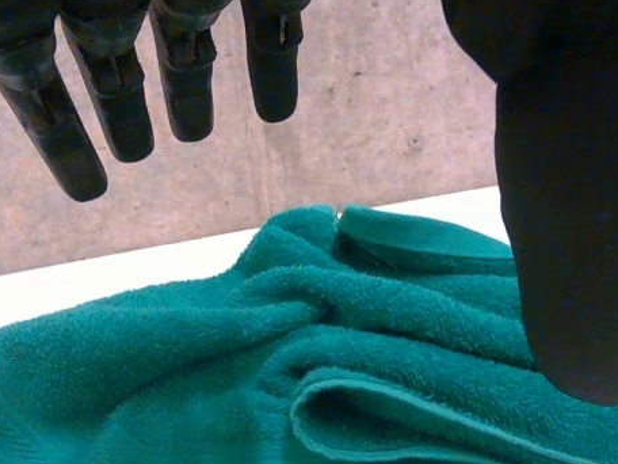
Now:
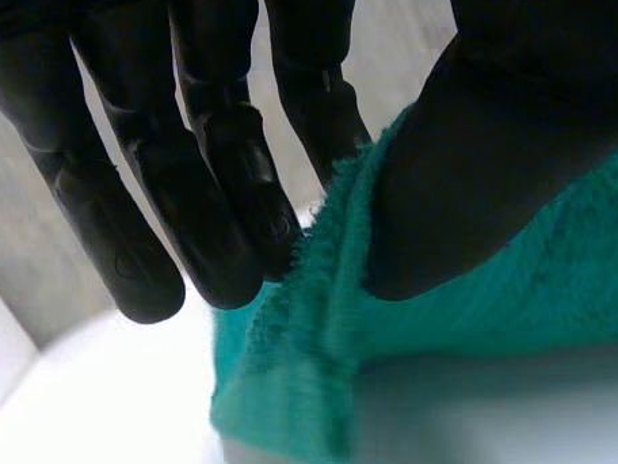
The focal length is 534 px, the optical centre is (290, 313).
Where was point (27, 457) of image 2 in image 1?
out of view
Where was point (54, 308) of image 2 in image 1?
out of view
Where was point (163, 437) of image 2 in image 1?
out of view
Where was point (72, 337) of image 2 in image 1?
out of view
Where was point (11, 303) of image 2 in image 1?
out of view
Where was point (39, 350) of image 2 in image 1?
out of view
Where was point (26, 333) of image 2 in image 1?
out of view
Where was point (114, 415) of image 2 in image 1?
out of view
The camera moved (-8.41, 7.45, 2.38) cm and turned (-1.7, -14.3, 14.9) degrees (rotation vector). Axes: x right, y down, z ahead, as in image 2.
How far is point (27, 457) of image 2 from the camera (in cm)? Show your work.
Same point in image 1: out of view, so can't triangulate
Depth by eye: about 38.4 cm
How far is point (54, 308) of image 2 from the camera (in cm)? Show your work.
Same point in image 1: out of view, so can't triangulate
Depth by eye: about 64.5 cm
